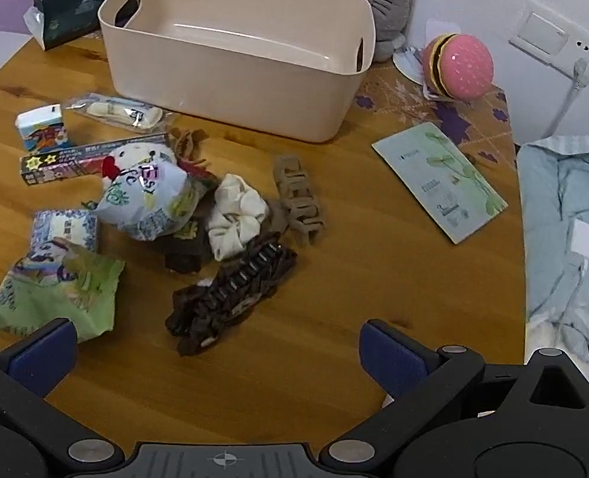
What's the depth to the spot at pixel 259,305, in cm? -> Approx. 39.3 centimeters.
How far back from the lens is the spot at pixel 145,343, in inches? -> Approx. 14.1 inches.
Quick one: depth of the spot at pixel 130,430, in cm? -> Approx. 31.9 centimeters.
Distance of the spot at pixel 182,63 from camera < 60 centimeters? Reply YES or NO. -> YES.
